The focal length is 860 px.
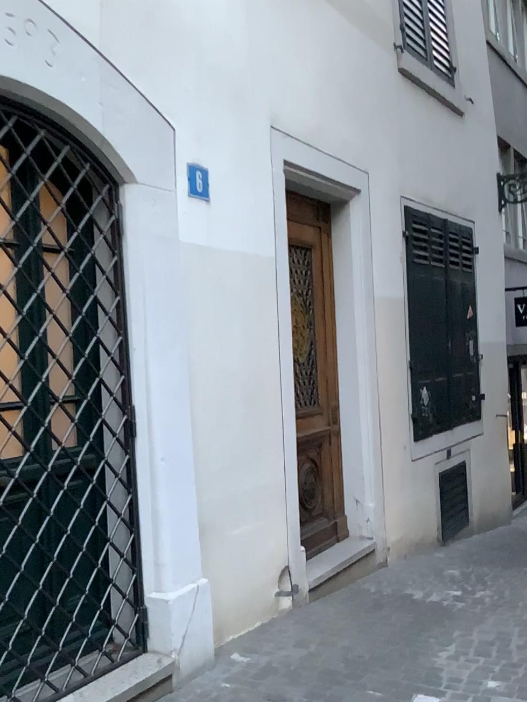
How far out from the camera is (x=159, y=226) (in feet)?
13.2

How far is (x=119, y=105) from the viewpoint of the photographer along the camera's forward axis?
3.77m

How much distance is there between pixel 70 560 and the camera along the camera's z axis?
3.56m

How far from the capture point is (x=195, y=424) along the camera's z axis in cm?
433

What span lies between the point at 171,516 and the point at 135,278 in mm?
1132

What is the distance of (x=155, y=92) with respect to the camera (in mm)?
4007

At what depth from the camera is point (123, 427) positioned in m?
3.75

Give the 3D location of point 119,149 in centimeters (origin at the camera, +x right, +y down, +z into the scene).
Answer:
(-62, -87, 375)

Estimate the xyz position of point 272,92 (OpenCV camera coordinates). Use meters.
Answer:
(0.05, -1.49, 5.04)

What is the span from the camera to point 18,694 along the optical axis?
3285 mm

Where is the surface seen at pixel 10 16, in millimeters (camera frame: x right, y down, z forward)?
(-927, -1224, 3180)

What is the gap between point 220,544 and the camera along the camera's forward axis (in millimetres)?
4562

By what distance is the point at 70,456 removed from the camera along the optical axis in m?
3.55
